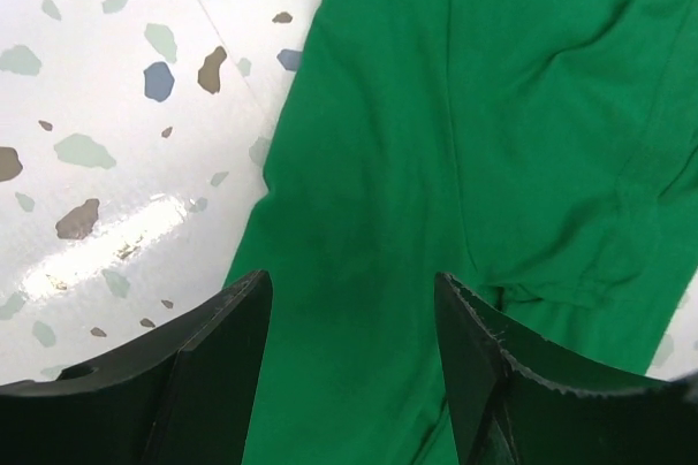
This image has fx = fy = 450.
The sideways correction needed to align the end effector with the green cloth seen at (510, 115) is seven centimetres right.
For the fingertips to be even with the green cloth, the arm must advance nine centimetres.
